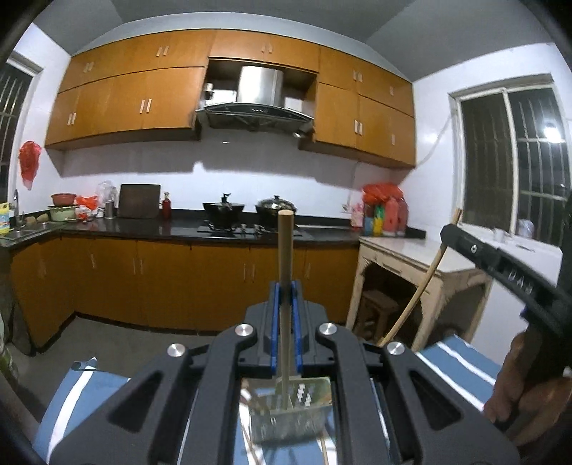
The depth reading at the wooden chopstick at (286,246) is 0.1 m.
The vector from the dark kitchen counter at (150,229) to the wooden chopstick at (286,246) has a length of 1.5 m.
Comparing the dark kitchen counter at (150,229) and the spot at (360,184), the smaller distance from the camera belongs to the dark kitchen counter at (150,229).
